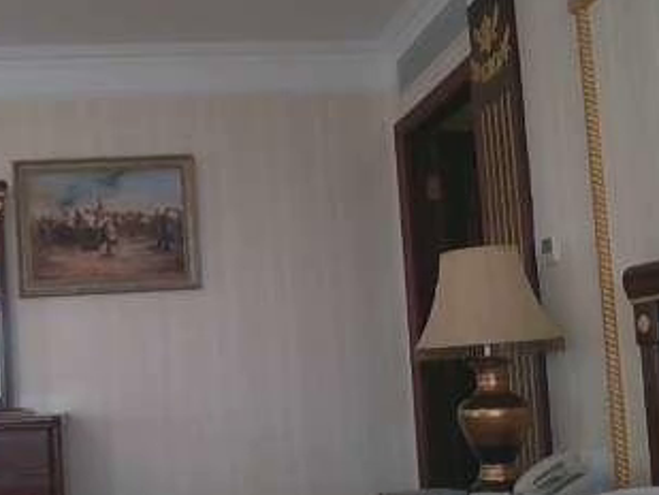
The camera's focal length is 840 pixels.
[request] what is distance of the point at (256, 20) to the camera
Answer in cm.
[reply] I'd say 359.1 cm.
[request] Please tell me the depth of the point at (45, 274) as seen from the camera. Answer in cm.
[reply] I'd say 344.4 cm.
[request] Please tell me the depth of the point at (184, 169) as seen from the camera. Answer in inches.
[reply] Roughly 145.0 in from the viewpoint.
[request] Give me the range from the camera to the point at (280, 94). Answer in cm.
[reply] I'd estimate 386.2 cm.
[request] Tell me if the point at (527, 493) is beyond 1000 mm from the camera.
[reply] yes
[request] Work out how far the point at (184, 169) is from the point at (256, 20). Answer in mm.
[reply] About 694 mm.
